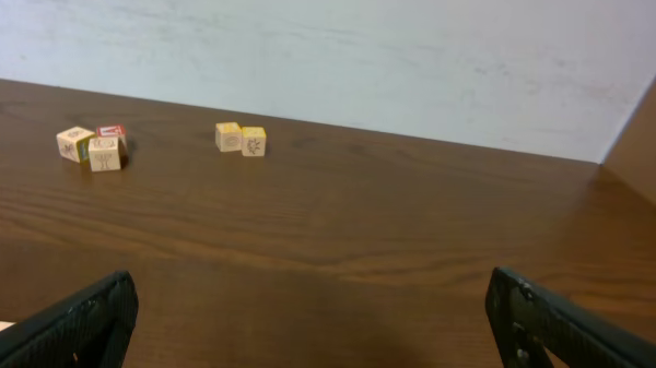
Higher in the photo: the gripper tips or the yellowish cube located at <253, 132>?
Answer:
the yellowish cube located at <253, 132>
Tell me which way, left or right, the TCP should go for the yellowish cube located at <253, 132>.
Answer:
left
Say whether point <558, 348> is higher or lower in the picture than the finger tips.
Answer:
lower
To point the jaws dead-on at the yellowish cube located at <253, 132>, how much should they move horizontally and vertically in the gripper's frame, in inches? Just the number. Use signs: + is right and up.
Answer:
(-2.8, -3.1)
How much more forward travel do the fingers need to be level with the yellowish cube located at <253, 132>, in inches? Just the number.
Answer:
14.8
